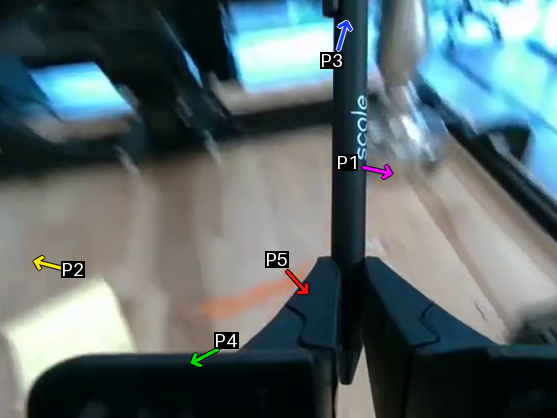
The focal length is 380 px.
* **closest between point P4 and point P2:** point P4
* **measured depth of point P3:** 9.6 centimeters
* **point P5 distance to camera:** 8.1 centimeters
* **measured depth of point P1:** 41.6 centimeters
